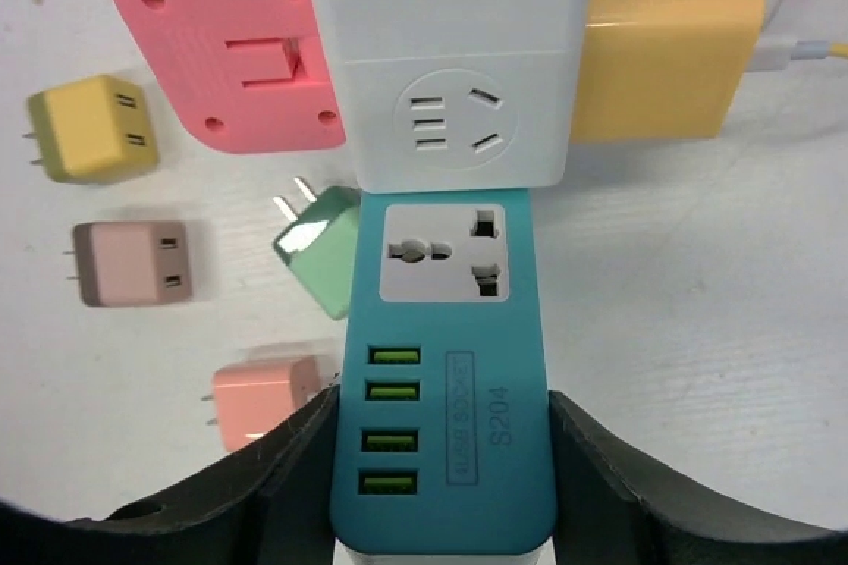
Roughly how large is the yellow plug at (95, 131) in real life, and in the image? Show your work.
Actual size ≈ 5.0 cm
Opposite edges: (39, 145), (148, 118)
Size in the image = √((148 − 39)² + (145 − 118)²) = 112 px
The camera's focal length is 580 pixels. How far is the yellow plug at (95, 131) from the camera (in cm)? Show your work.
Depth = focal length × actual size / size in the image = 580 × 5.0 / 112 = 25.9 cm
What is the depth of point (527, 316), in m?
0.14
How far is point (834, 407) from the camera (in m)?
0.23
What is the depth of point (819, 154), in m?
0.22
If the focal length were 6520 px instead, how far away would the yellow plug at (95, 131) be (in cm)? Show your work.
Depth = focal length × actual size / size in the image = 6520 × 5.0 / 112 = 291.1 cm
